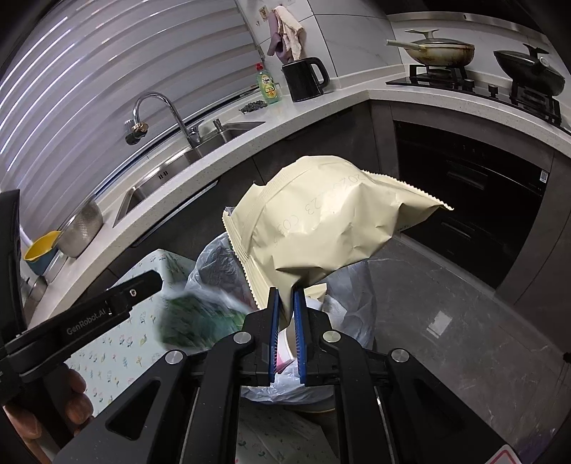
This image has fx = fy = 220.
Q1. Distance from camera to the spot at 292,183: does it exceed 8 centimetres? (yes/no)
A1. yes

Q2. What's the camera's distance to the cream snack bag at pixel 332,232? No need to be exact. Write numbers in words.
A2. ten centimetres

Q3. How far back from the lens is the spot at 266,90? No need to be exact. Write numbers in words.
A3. eighty-six centimetres

